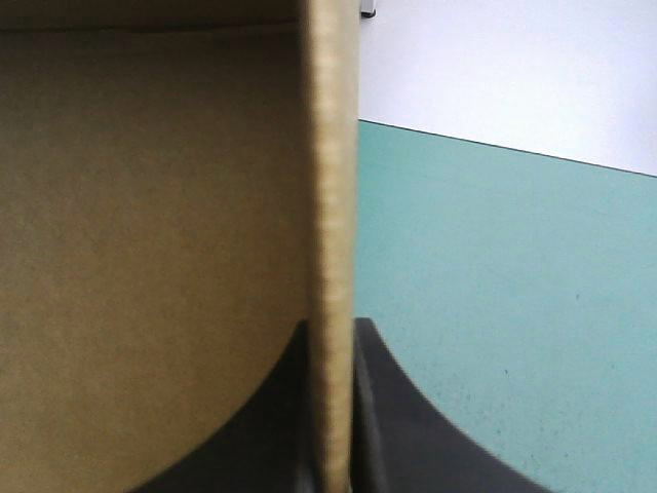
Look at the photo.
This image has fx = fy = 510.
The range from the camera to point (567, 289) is 16.2 inches.
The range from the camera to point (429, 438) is 2.9 inches.
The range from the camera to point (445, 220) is 17.7 inches.
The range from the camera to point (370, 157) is 19.4 inches.
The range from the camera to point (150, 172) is 7.2 inches.
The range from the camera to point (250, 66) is 7.0 inches.
